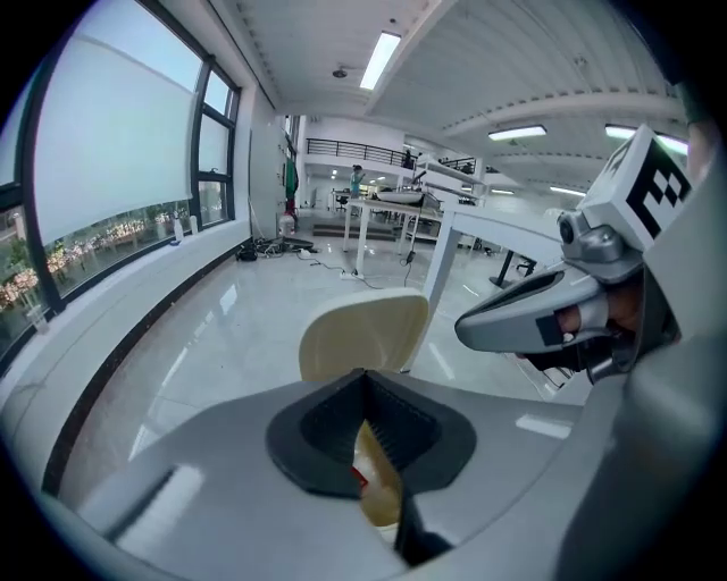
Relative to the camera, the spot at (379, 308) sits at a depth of 0.196 meters.
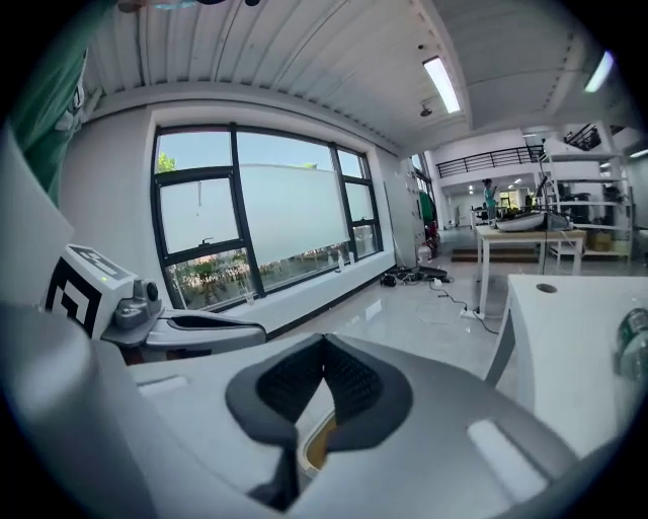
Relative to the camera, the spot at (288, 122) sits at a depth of 1.589 meters.
